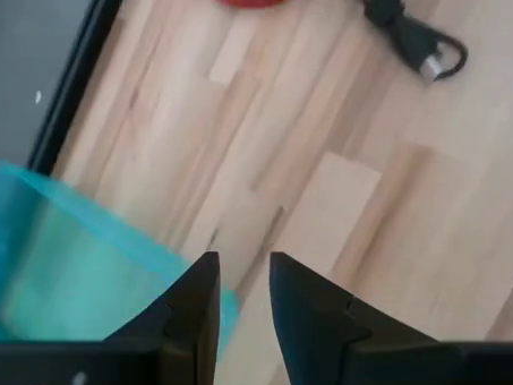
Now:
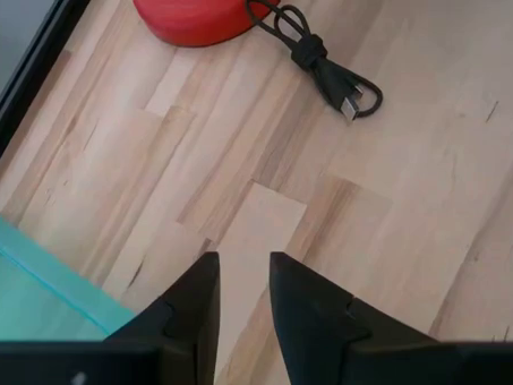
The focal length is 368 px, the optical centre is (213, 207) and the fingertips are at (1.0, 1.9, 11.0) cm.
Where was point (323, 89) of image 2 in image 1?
[400, 48]
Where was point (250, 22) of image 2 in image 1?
out of view
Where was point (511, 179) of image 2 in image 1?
out of view
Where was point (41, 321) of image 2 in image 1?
[125, 284]
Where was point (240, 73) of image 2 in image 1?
[307, 34]
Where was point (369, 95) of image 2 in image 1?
[452, 53]
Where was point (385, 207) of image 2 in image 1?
[466, 174]
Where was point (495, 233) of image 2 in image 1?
out of view
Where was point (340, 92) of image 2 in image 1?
[418, 51]
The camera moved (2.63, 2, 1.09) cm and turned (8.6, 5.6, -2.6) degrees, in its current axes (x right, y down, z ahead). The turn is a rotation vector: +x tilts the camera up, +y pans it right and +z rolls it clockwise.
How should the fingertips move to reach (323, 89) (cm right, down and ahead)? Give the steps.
In image 1: (400, 48)
Lens distortion: small
Without the rotation = (400, 48) rotated by (-8.6, -5.6, 2.6) degrees = (354, 122)
Shift in y = 122 - 89 = 33 px
Pixels from centre = 122 - 207 = -85 px
Depth = (focal length * move down - pixels from centre * move ahead) / shift = (368 * 2 - (-85) * 1.09) / 33 = (736 - (-92.65)) / 33 = 828.65 / 33 = 25.1 cm
Right of the camera = (x - centre x) * depth / focal length = (323 - 213) * 25.1 / 368 = 7.5 cm
Down from the camera = (y - centre y) * depth / focal length = (89 - 207) * 25.1 / 368 = -8.0 cm
From the fingertips = (right, down, depth) - fingertips = (7.5, -8.0, 25.1) - (1.0, 1.9, 11.0) = (6.5, -9.9, 14.1) cm
Between the fingers? no
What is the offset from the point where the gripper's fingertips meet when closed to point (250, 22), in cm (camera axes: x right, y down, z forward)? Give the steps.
In image 1: out of view, so can't triangulate
Depth: about 28.8 cm
Right of the camera = (x - centre x) * depth / focal length = (250 - 213) * 28.8 / 368 = 2.9 cm
Down from the camera = (y - centre y) * depth / focal length = (22 - 207) * 28.8 / 368 = -14.5 cm
From the fingertips = (right, down, depth) - fingertips = (2.9, -14.5, 28.8) - (1.0, 1.9, 11.0) = (1.9, -16.4, 17.8) cm
Between the fingers? no
